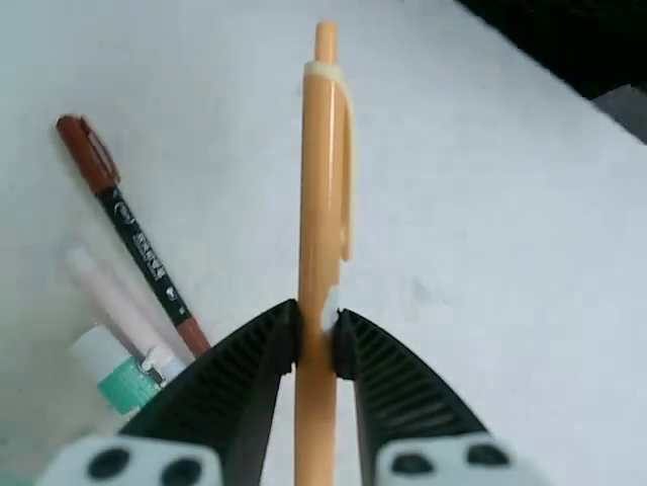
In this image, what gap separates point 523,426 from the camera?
0.870 ft

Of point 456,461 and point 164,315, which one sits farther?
point 164,315

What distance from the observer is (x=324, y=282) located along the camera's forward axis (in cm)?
13.0

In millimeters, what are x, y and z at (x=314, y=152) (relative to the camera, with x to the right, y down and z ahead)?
(-5, -25, 128)

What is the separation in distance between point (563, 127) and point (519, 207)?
63 mm

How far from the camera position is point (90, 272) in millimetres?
228

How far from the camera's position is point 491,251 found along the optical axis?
0.904 ft

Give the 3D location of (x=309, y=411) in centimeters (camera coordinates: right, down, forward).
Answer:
(-0.6, 4.7, 12.7)

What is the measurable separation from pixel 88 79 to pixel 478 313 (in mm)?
250

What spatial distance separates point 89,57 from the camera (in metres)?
0.239

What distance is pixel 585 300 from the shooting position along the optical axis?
28.4 cm

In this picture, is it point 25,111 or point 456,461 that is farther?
point 25,111

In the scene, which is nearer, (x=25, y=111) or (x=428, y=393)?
(x=428, y=393)

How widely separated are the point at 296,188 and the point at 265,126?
0.039 m

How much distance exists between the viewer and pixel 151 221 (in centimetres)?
23.8

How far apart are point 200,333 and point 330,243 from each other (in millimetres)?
133

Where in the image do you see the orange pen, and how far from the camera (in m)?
(321,182), 0.128 m

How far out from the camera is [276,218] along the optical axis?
25.1 cm
